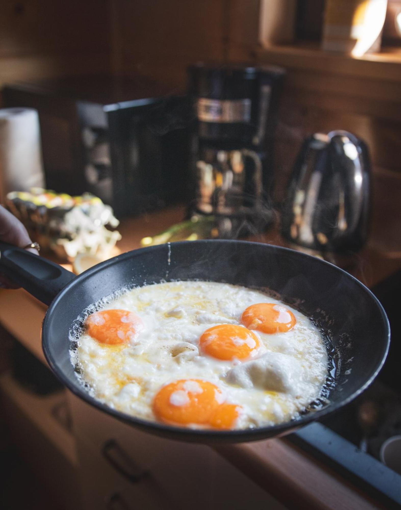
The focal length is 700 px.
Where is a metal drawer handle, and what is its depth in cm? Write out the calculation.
Location: (122, 462)
Edge pixels: (104, 443), (140, 480)
Size in pixels = √((140 − 104)² + (480 − 443)²) = 52 px
True size ≈ 8.7 cm
Distance from the camera = focal length × true size / size in pixels = 700 × 8.7 / 52 = 117.1 cm
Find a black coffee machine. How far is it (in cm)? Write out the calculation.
Location: (234, 144)
Edge pixels: (234, 66), (234, 236)
Size in pixels = 236 − 66 = 170 px
True size ≈ 31.8 cm
Distance from the camera = focal length × true size / size in pixels = 700 × 31.8 / 170 = 130.9 cm
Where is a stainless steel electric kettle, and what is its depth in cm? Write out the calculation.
Location: (328, 193)
Edge pixels: (320, 251), (338, 130)
Size in pixels = √((338 − 320)² + (251 − 130)²) = 122 px
True size ≈ 21.0 cm
Distance from the camera = focal length × true size / size in pixels = 700 × 21.0 / 122 = 120.5 cm
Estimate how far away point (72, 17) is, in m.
1.691
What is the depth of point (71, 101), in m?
1.419
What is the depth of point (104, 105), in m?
1.362
